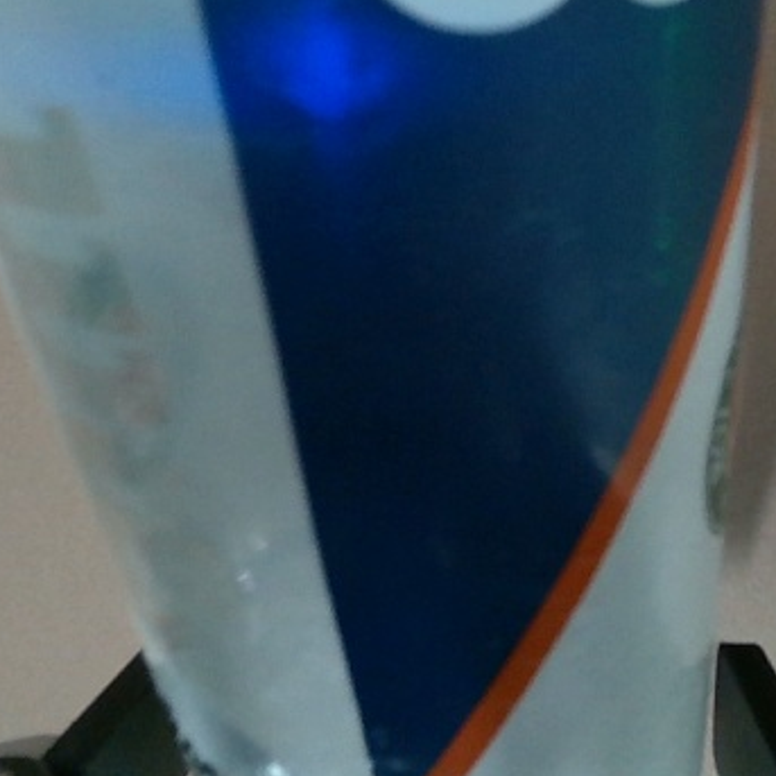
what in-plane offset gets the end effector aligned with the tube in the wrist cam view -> Move 0.0 cm to the left and 8.6 cm up to align with the tube.
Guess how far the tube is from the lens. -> That's 5.4 cm.
